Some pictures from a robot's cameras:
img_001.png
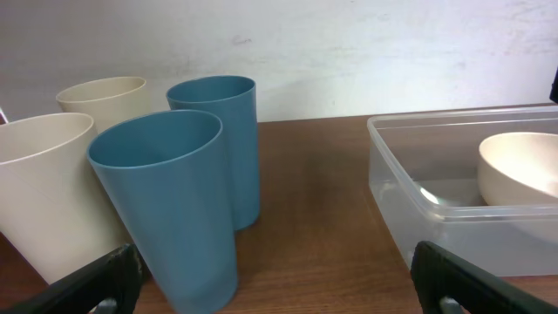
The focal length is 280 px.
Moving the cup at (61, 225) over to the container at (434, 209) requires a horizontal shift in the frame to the right.
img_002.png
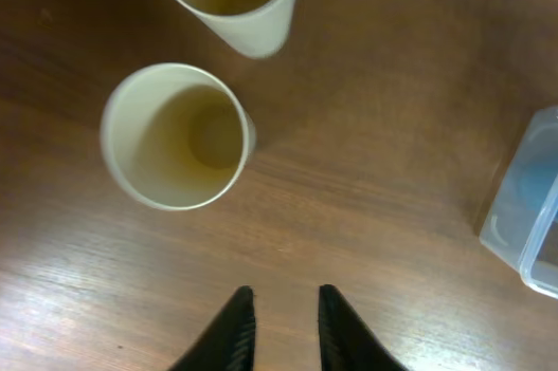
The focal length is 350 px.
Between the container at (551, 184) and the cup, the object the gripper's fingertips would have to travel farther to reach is the container.
